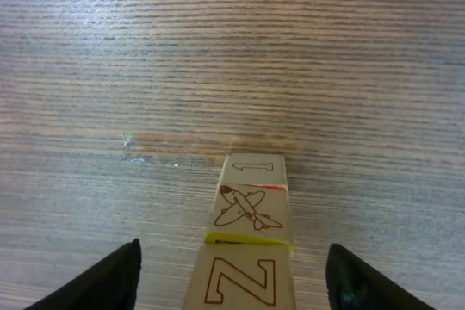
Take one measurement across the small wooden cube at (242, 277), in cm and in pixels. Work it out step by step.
Real size ≈ 2.8 cm
Endpoints: (192, 277), (291, 277)
Apparent size = 291 - 192 = 99 px
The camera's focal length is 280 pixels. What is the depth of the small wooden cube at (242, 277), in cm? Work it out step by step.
Distance = focal length × real size / apparent size = 280 × 2.8 / 99 = 7.9 cm
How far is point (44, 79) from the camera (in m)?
0.140
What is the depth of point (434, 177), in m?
0.140
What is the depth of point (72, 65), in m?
0.135
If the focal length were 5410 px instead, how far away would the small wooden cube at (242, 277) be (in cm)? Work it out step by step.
Distance = focal length × real size / apparent size = 5410 × 2.8 / 99 = 153.0 cm
